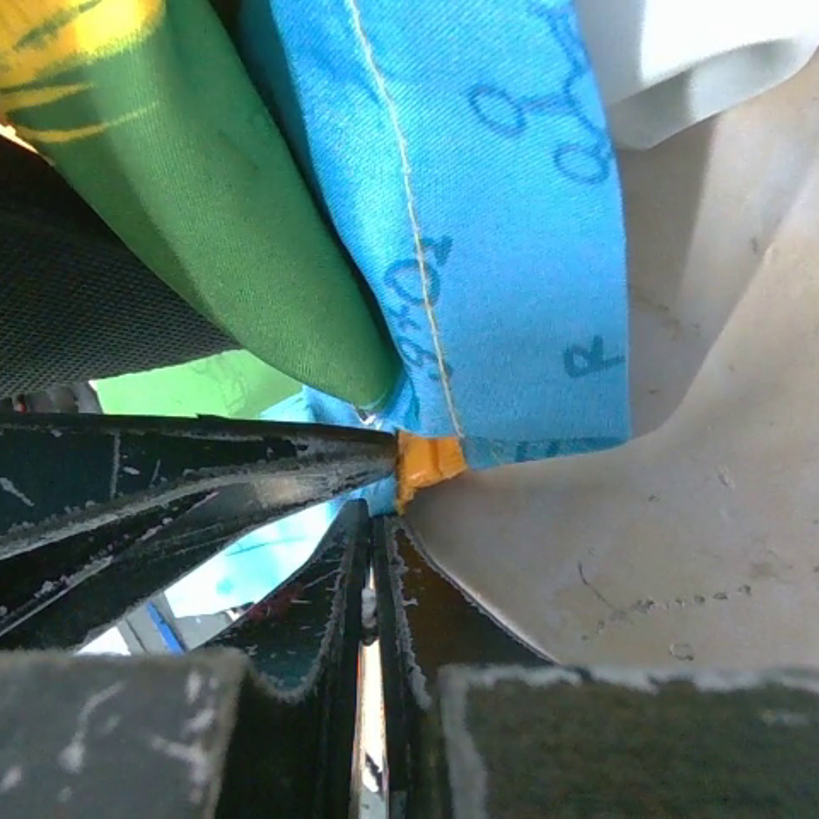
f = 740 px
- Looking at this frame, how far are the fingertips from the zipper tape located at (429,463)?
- 0.028 metres
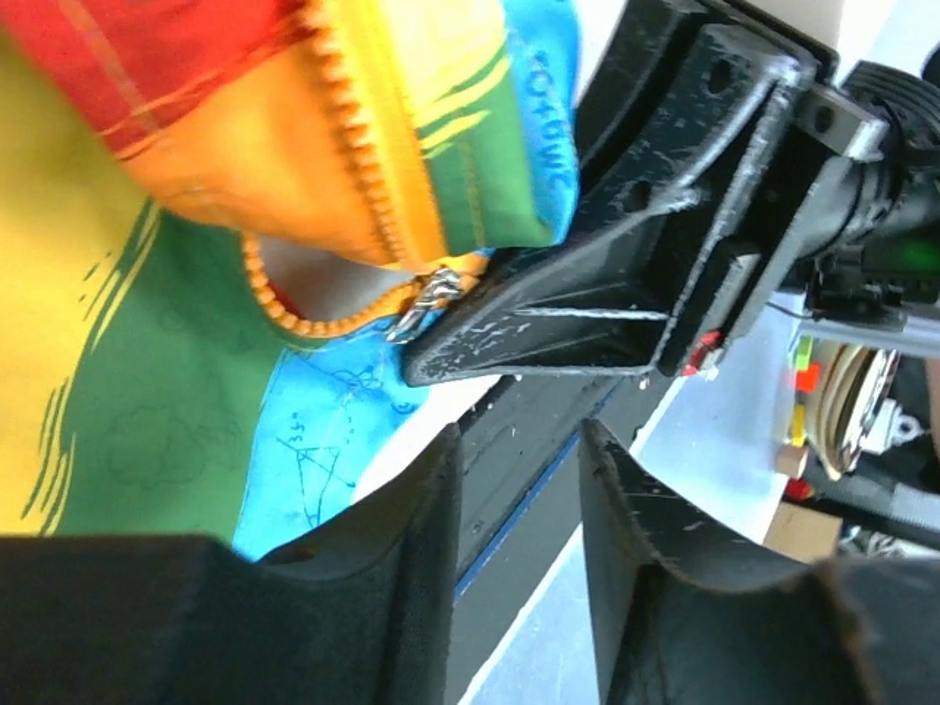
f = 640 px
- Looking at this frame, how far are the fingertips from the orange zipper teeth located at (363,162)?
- 0.076 metres
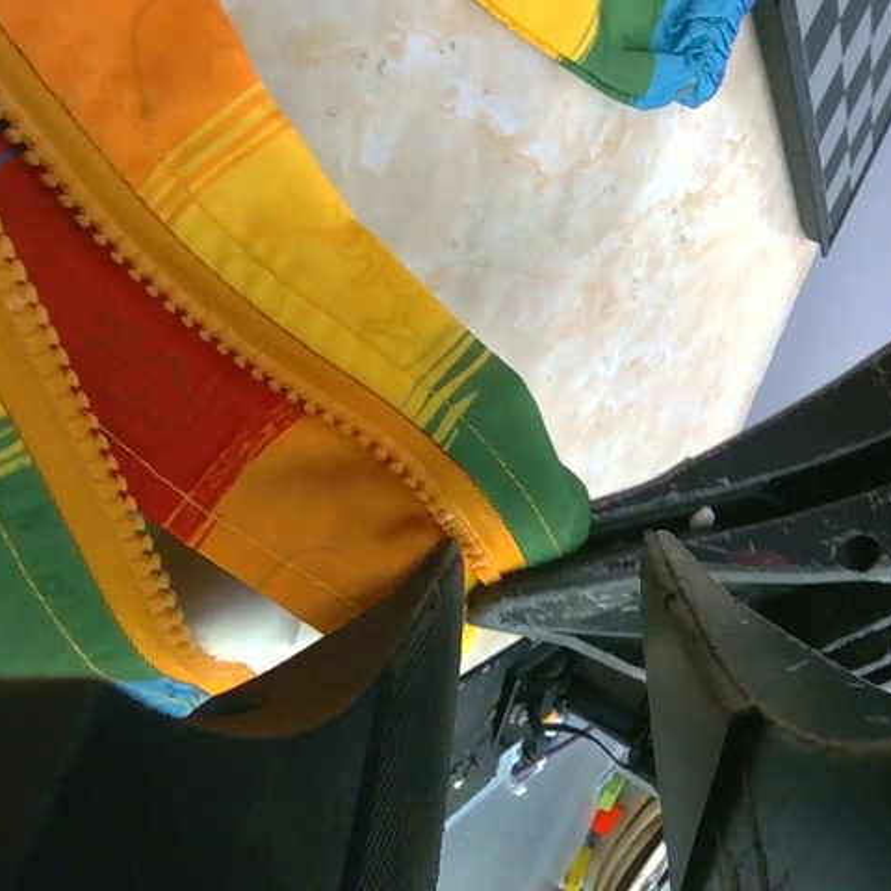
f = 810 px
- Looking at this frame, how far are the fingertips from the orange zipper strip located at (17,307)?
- 0.092 metres
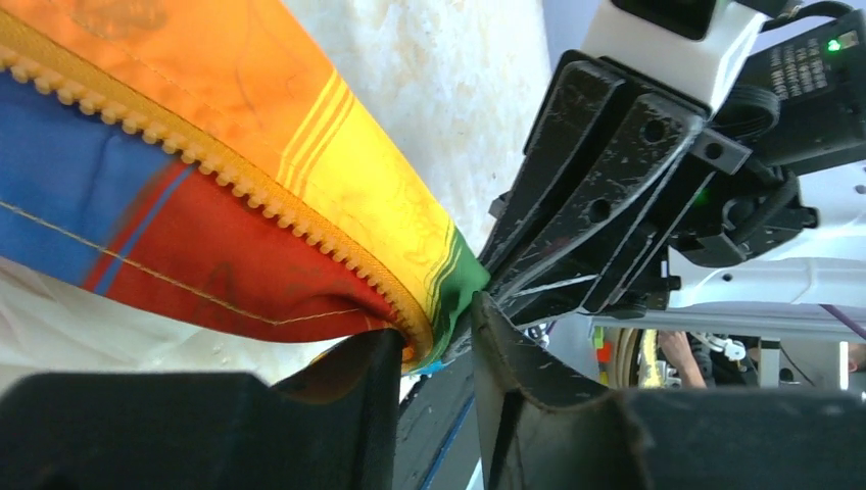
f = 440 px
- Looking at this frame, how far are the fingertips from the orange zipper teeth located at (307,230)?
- 0.059 metres
